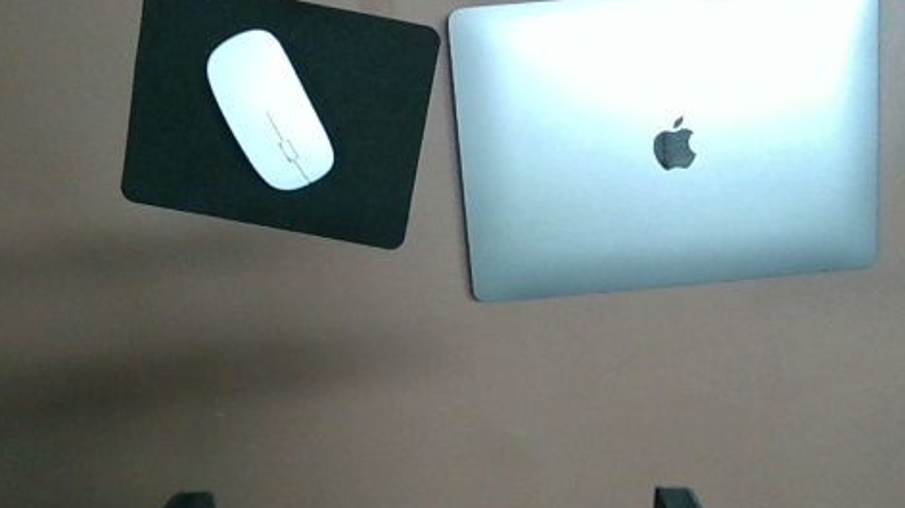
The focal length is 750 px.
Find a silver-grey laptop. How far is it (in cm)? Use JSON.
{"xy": [685, 135], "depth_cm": 53.2}
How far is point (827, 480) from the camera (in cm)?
58.9
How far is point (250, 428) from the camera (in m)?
0.57
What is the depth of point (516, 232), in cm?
54.2
